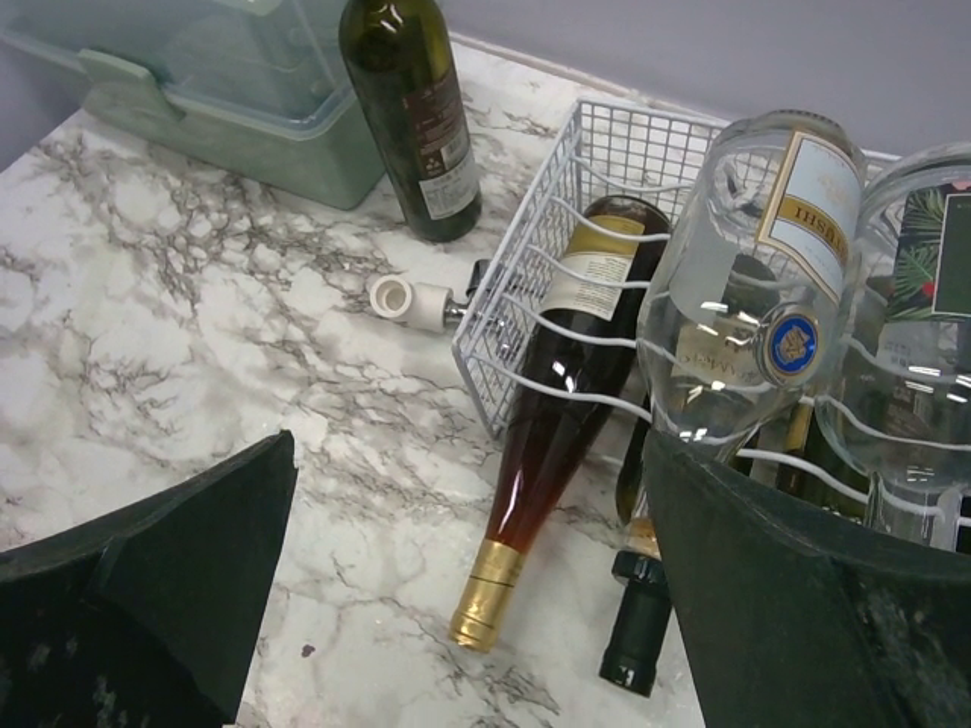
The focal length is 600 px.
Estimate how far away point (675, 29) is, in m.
0.537
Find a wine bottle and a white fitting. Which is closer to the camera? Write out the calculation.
Wine bottle: pixel (396, 49), depth ≈ 38.1 cm
White fitting: pixel (413, 304), depth ≈ 46.3 cm
Compare the depths: 38.1 < 46.3
Closer to the camera: wine bottle
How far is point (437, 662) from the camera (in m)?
0.386
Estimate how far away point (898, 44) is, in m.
0.446
